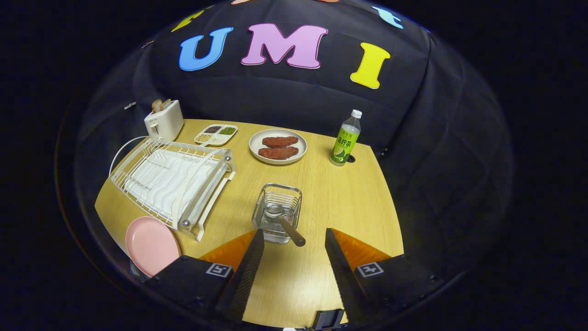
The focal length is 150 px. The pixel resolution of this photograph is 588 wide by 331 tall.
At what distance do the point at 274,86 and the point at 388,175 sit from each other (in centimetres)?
81.6

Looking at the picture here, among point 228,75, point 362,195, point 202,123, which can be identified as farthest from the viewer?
point 202,123

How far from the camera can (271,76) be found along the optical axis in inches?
20.01

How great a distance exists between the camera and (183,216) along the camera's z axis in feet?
0.665

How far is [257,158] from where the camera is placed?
463 millimetres

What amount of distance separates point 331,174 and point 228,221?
12.92 inches

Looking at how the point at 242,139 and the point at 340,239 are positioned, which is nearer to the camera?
the point at 340,239

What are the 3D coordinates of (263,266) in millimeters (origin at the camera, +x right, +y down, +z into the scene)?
(-66, 208, 228)

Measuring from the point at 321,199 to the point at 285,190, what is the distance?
0.313ft

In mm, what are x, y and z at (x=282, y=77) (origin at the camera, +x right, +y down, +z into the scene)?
(-66, -452, 516)

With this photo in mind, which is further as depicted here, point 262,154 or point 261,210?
point 262,154

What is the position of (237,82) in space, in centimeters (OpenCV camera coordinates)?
(-26.9, -45.8, 51.9)

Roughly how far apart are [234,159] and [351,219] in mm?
390

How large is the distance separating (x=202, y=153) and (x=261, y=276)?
0.432 m

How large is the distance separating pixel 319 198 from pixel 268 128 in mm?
425

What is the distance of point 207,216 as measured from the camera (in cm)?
28.3

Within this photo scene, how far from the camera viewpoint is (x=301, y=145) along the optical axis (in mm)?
527

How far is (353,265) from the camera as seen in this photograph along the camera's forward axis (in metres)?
0.072

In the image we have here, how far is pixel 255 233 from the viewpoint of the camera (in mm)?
128

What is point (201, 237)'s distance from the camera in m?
0.240

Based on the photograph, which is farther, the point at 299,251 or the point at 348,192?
the point at 348,192

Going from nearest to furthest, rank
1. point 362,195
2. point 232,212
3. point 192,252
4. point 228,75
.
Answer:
1. point 192,252
2. point 232,212
3. point 362,195
4. point 228,75

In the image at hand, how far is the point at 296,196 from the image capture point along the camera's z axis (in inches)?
14.83
